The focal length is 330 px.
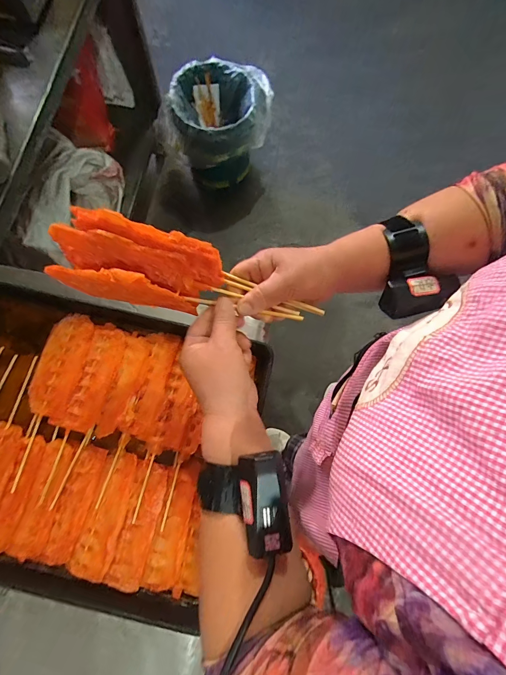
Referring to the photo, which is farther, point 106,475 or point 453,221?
point 106,475

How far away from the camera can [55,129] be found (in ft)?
3.477

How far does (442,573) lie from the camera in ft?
0.506

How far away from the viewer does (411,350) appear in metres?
0.252

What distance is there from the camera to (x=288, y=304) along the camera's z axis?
1.092 feet

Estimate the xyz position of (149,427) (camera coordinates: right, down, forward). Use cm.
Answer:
(-16.1, 14.1, 51.8)

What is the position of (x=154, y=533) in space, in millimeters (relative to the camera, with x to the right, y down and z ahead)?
(-145, 287, 486)

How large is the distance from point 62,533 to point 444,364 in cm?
54.5

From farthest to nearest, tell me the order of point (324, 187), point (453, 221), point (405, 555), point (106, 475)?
point (324, 187), point (106, 475), point (453, 221), point (405, 555)

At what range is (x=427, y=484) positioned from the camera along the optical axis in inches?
7.45

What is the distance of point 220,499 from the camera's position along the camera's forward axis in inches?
10.61

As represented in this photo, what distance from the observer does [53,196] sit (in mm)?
931

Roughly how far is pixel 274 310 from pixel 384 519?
204mm

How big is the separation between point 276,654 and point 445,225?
0.366 meters

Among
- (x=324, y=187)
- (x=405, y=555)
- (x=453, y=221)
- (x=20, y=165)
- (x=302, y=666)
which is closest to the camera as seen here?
(x=405, y=555)

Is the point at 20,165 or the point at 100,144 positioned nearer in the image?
the point at 20,165

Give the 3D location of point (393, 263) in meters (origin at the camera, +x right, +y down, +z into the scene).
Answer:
(0.138, -0.072, 0.325)

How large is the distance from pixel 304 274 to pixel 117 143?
147.2 cm

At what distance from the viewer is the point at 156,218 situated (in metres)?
1.577

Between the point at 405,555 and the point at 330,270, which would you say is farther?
the point at 330,270

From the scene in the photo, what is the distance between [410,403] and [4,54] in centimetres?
108.0

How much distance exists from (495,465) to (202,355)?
0.731 ft

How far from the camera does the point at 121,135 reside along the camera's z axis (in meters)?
1.391
